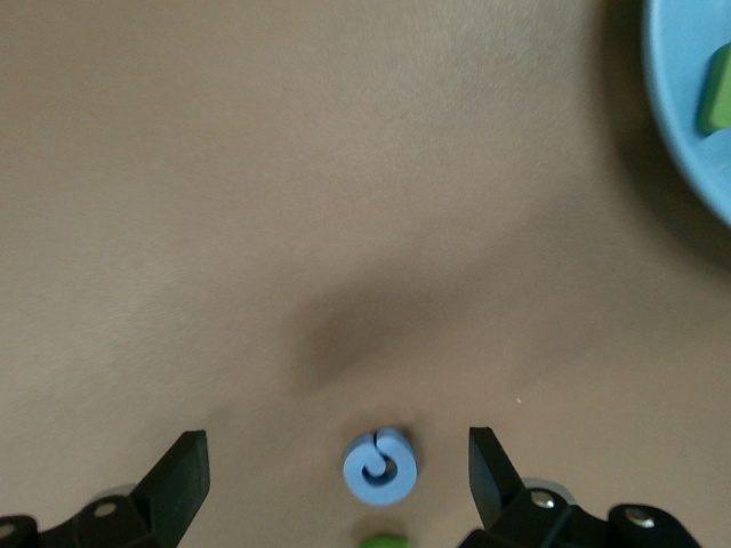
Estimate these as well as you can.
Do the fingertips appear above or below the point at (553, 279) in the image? below
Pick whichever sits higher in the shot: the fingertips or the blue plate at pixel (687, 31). the blue plate at pixel (687, 31)
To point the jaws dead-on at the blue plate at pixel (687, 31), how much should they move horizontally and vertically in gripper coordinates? 12.9cm right, 15.0cm up
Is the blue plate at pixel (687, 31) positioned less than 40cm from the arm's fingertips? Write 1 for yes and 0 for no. 1
